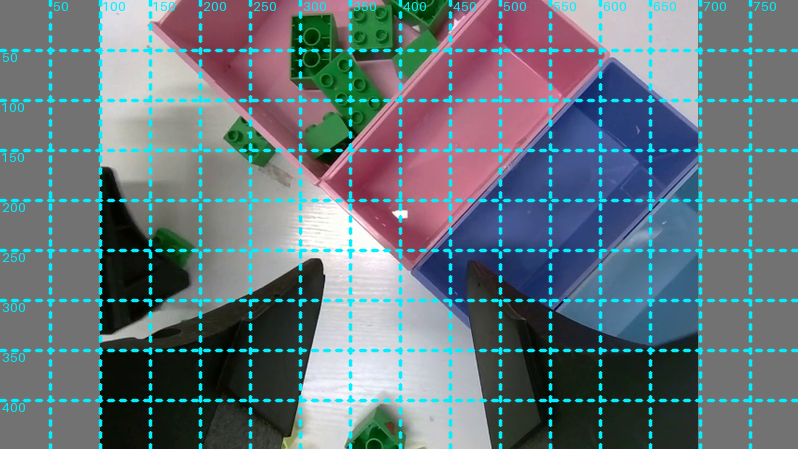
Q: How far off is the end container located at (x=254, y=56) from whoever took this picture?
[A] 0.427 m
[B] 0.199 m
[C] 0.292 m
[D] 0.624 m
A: C
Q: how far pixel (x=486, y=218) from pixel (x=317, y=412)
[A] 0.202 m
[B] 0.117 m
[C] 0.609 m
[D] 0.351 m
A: A
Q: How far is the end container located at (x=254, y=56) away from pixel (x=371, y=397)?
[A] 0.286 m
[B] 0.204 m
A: A
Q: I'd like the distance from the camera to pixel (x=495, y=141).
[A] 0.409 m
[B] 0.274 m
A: B
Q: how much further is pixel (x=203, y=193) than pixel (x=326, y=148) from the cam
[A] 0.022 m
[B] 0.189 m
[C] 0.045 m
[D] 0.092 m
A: C
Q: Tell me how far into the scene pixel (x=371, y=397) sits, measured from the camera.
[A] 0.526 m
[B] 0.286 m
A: B
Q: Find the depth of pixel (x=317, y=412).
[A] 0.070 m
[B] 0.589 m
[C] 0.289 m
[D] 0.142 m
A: C
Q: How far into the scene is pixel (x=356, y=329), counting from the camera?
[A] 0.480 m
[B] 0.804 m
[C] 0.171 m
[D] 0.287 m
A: D
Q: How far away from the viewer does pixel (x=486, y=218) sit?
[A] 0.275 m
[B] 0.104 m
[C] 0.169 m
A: A
